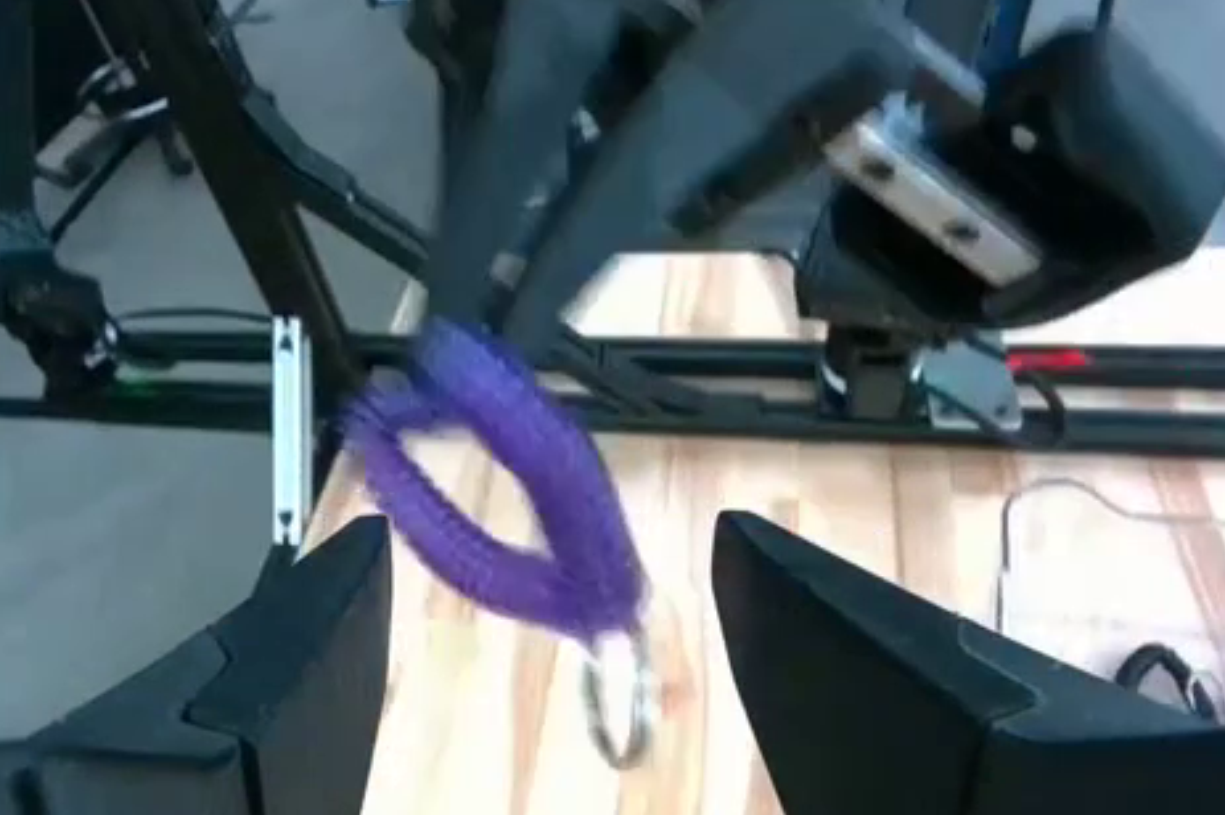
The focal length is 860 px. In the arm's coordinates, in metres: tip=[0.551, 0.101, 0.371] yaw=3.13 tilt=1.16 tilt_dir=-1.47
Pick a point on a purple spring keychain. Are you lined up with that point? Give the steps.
Purple spring keychain: pixel (572, 591)
Going straight down, the gripper lands at: (571, 561)
Error right in the picture ≈ 0.000 m
Error up in the picture ≈ -0.008 m
Picture right, in the arm's axes = (cos(yaw), sin(yaw)) = (cos(3.13), sin(3.13)) = (-1.000, 0.012)
Picture up, in the arm's axes = (-sin(yaw), cos(yaw)) = (-0.012, -1.000)
Move = error right * picture right + error up * picture up = 0.000 * (-1.000, 0.012) + (-0.008) * (-0.012, -1.000) = (0.000, 0.008) m
Target = tip + move = (0.551, 0.101) + (0.000, 0.008) = (0.551, 0.109) m
Length of the move = sqrt(0.000^2 + 0.008^2) = 0.008 m
Lined up (within 0.02 m)? 0.008 < 0.02, so yes
